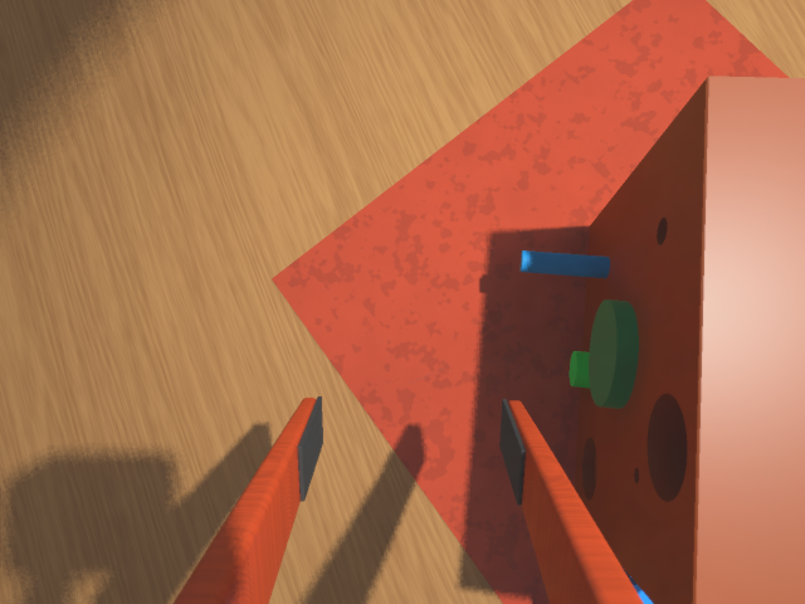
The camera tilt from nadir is 11°.
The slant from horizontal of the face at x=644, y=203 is 90°.
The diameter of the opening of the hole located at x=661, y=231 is 0.9 centimetres.
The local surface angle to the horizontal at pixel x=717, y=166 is 0°.
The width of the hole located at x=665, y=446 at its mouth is 2.9 centimetres.
